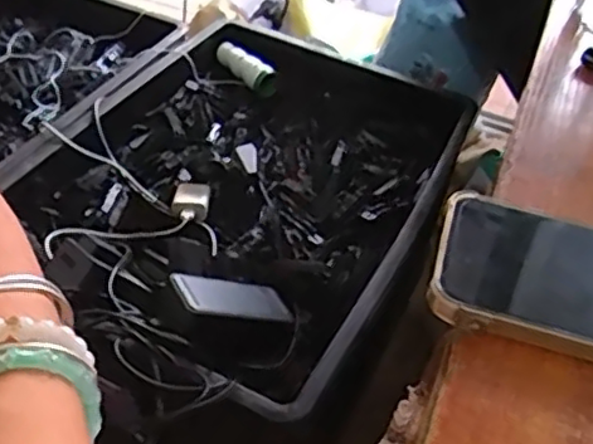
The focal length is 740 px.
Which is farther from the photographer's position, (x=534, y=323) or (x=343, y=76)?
(x=343, y=76)

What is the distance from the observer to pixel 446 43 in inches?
42.93

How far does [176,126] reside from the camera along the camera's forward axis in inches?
38.58

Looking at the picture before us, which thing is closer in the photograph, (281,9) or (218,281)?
(218,281)

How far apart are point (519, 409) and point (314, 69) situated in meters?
0.856

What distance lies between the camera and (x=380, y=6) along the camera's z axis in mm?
1438

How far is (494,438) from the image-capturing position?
0.280m

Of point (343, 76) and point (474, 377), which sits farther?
point (343, 76)

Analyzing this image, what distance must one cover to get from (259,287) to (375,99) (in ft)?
1.414

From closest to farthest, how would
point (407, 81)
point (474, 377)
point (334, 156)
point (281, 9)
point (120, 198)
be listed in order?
point (474, 377)
point (120, 198)
point (334, 156)
point (407, 81)
point (281, 9)

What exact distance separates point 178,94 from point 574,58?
0.617 m

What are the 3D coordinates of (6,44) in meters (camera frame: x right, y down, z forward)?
(-0.422, -0.259, 1.067)

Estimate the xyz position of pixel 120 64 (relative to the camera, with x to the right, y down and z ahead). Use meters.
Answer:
(-0.253, -0.226, 1.052)

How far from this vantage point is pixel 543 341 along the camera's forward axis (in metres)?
0.313

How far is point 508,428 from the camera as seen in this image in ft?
0.931

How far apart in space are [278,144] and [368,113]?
161 millimetres

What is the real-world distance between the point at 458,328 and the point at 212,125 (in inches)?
28.34

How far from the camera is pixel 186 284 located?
0.665 meters

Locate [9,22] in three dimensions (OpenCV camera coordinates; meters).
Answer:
(-0.436, -0.304, 1.113)

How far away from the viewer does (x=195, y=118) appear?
0.995m

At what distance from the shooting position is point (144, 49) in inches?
41.49

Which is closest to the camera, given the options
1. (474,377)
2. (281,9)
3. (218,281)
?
(474,377)

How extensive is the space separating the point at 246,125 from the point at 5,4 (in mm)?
458
